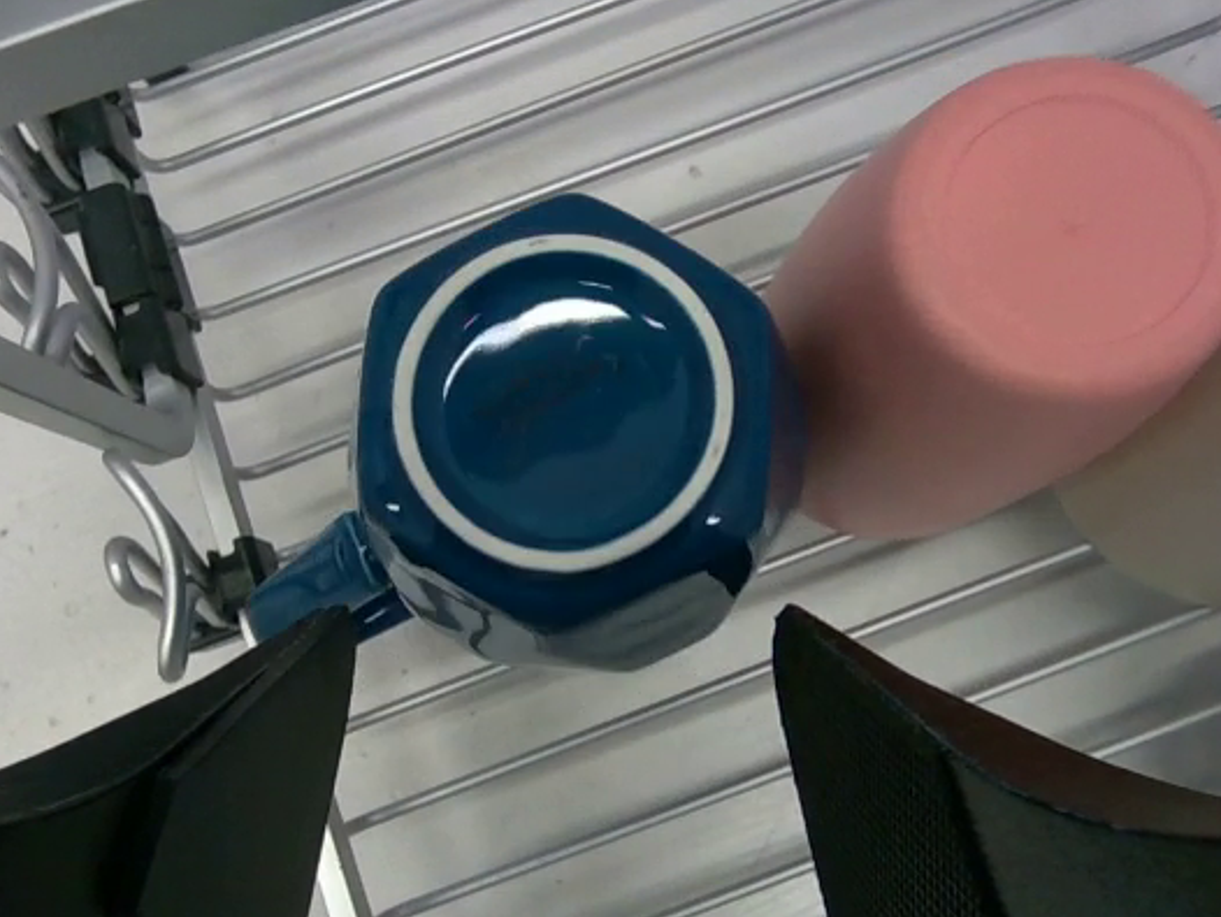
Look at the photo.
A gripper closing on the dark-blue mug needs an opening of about 6.1 cm.
